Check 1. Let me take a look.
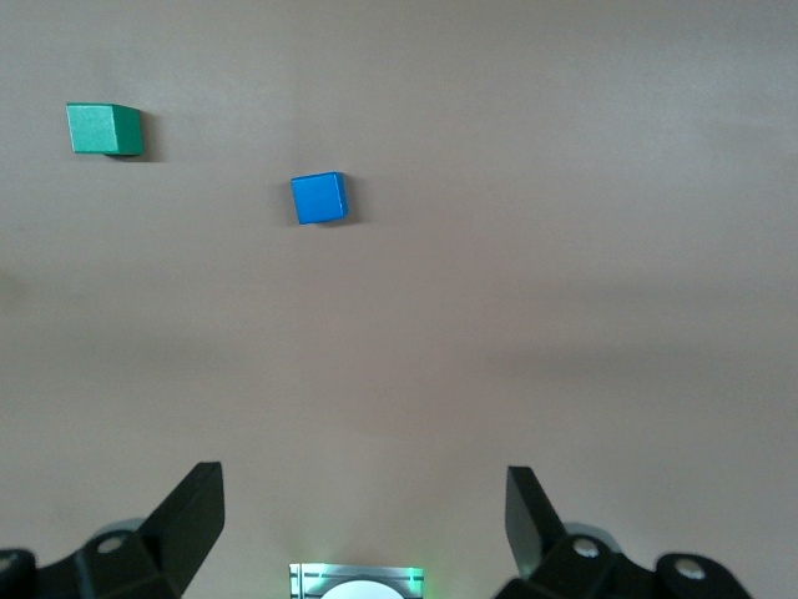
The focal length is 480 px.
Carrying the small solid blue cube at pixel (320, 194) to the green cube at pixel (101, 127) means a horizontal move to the left in the frame.
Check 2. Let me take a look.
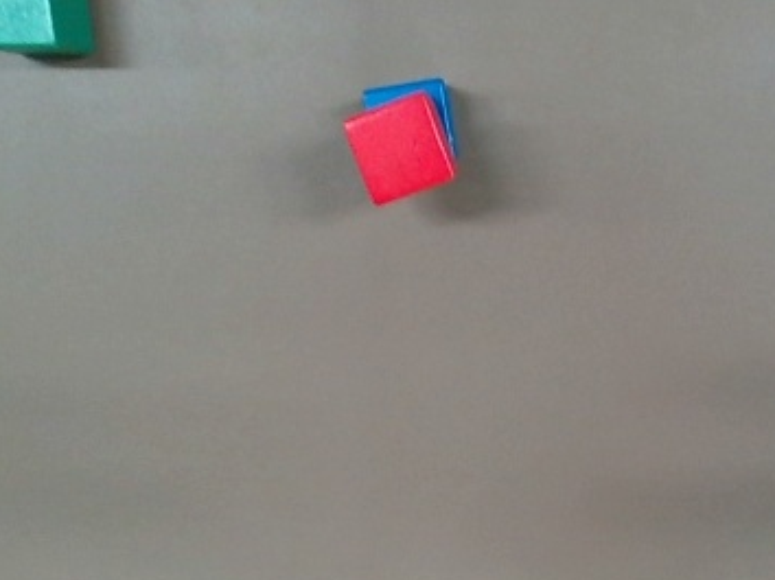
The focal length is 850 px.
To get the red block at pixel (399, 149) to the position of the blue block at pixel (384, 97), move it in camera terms 14 millimetres left, 44 millimetres up and 42 millimetres forward.
